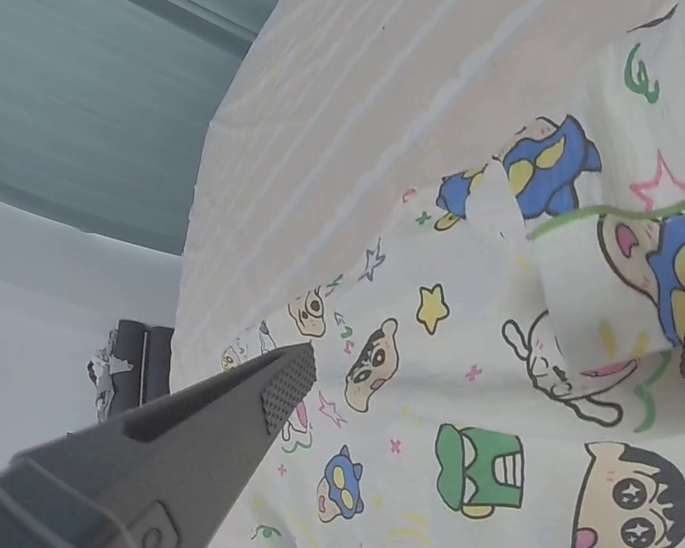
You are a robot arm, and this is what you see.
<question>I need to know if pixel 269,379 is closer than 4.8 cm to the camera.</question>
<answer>no</answer>
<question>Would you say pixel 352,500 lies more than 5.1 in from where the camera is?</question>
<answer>yes</answer>
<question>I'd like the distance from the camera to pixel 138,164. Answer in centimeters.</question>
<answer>Looks like 183.8 cm.</answer>
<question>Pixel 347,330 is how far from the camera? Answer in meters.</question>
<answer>The camera is 0.243 m from pixel 347,330.</answer>
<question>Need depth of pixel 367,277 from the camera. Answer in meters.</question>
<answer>Approximately 0.233 m.</answer>
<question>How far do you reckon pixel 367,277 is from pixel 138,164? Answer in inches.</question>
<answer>My estimate is 76.8 in.</answer>
